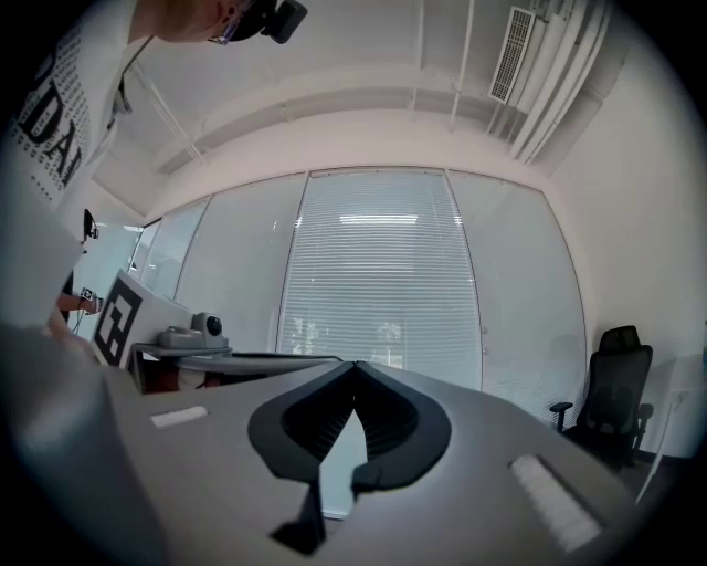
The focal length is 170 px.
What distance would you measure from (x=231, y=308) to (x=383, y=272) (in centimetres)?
78.6

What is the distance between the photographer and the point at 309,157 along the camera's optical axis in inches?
37.11

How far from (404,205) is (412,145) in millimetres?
550

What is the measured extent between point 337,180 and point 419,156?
574mm

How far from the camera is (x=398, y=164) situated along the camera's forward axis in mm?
901

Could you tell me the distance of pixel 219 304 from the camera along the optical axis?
2.436 ft

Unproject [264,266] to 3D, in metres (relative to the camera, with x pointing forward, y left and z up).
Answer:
(0.780, 0.456, 0.063)

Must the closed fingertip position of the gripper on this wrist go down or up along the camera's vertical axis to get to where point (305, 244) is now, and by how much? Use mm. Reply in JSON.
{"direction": "up", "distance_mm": 225}

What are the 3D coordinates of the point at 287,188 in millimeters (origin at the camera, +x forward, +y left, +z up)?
(892, 405, 547)

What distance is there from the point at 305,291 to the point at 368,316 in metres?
0.305

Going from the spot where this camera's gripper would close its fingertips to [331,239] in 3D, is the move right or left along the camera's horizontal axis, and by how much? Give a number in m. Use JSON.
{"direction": "left", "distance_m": 0.106}

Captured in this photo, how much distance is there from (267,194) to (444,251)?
1065 millimetres

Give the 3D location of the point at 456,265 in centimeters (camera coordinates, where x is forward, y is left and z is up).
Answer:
(76.0, -50.8, 6.9)

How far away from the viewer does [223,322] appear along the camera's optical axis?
71.8 cm

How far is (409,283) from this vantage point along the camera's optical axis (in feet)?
2.423

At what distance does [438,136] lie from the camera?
96.4cm

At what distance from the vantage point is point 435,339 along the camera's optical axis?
0.677m

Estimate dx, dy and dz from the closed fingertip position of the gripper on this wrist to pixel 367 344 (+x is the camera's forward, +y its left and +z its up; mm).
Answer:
(576, -58, -223)

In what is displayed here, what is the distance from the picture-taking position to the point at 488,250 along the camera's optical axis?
2.574 feet

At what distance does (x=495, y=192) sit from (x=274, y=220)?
142.8cm

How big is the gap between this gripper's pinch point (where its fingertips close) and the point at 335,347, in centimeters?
62.7

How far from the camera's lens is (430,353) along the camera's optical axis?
2.203 feet
